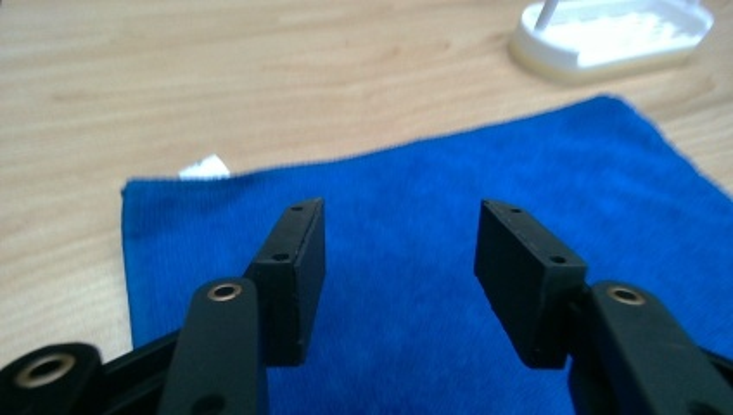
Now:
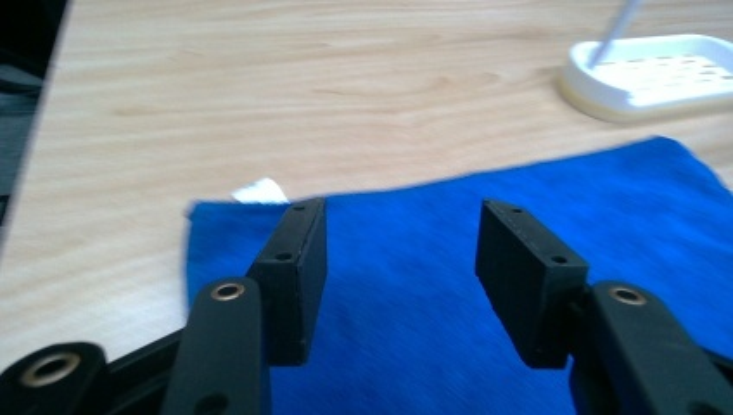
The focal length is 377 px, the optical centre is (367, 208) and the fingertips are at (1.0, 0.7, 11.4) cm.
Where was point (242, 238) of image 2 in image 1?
[186, 214]
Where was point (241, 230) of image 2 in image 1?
[184, 207]
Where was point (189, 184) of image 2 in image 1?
[133, 165]
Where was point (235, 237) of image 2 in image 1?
[180, 214]
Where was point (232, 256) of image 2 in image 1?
[177, 233]
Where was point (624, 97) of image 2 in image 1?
[575, 58]
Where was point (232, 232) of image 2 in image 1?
[176, 209]
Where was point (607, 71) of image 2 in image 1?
[558, 32]
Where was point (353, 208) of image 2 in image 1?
[302, 181]
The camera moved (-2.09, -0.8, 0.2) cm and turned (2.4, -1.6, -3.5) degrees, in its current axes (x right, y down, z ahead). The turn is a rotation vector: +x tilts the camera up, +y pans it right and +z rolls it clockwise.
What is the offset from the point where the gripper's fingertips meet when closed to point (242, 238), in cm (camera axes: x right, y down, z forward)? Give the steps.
Match in image 1: (186, 214)
Lens distortion: small
Without the rotation = (186, 214) rotated by (-2.4, 1.6, 3.5) degrees = (198, 219)
Disparity in x = 198 − 242 = -44 px
Pixels from centre = 198 − 367 = -169 px
Depth = (focal length × move right − pixels from centre × move ahead) / disparity = (377 × (-2.09) − (-169) × 0.2) / (-44) = (-787.93 − (-33.8)) / (-44) = -754.13 / (-44) = 17.1 cm
Right of the camera = (x − centre x) × depth / focal length = (242 − 367) × 17.1 / 377 = -5.7 cm
Down from the camera = (y − centre y) × depth / focal length = (238 − 208) × 17.1 / 377 = 1.4 cm
From the fingertips = (right, down, depth) − fingertips = (-5.7, 1.4, 17.1) − (1.0, 0.7, 11.4) = (-6.7, 0.7, 5.7) cm
If I closed now, would that point be between the fingertips? no
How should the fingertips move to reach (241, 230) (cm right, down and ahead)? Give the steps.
Match in image 1: (184, 207)
Lens distortion: small
Without the rotation = (184, 207) rotated by (-2.4, 1.6, 3.5) degrees = (197, 212)
Disparity in x = 197 − 241 = -44 px
Pixels from centre = 197 − 367 = -170 px
Depth = (focal length × move right − pixels from centre × move ahead) / disparity = (377 × (-2.09) − (-170) × 0.2) / (-44) = (-787.93 − (-34)) / (-44) = -753.93 / (-44) = 17.1 cm
Right of the camera = (x − centre x) × depth / focal length = (241 − 367) × 17.1 / 377 = -5.7 cm
Down from the camera = (y − centre y) × depth / focal length = (230 − 208) × 17.1 / 377 = 1.0 cm
From the fingertips = (right, down, depth) − fingertips = (-5.7, 1.0, 17.1) − (1.0, 0.7, 11.4) = (-6.7, 0.3, 5.7) cm
If I closed now, would that point be between the fingertips? no
